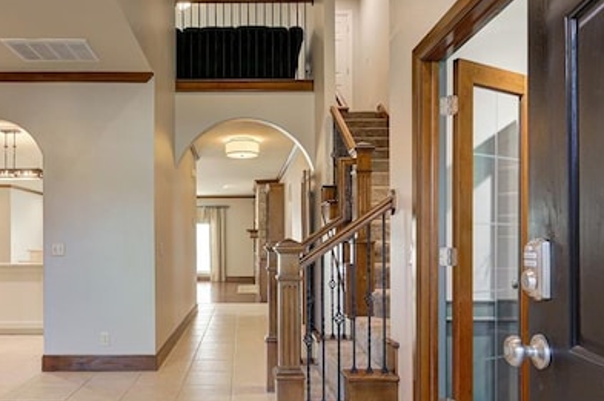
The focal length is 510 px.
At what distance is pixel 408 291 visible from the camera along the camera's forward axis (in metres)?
2.62

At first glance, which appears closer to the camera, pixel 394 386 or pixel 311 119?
pixel 394 386

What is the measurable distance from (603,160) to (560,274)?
20 centimetres

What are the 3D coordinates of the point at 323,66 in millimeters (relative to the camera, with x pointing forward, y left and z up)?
(5235, -186, 1303)

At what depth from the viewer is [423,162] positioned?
2.46m

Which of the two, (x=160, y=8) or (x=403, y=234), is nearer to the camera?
(x=403, y=234)

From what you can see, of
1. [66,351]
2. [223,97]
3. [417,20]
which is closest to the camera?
[417,20]

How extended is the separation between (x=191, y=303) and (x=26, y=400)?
4092 millimetres

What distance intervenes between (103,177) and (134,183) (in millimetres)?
275

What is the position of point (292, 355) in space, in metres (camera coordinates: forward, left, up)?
(2.72, 0.05, -0.85)

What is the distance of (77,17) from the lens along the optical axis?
129 inches

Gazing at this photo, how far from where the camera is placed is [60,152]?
4316 millimetres

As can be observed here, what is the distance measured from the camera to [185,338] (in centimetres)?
578

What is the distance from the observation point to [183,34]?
603 cm

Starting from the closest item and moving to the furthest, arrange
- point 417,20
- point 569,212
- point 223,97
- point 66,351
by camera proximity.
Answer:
point 569,212, point 417,20, point 66,351, point 223,97

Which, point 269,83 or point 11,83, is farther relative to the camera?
point 269,83

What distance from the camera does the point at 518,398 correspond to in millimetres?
2655

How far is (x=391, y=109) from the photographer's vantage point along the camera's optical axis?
3.03m

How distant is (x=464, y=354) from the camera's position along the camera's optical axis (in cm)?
234

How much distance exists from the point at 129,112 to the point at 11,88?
1.07 meters

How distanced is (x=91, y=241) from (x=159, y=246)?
632 millimetres

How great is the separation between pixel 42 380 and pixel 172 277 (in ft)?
6.18

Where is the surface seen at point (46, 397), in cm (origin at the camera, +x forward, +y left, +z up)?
(341, 187, -144)
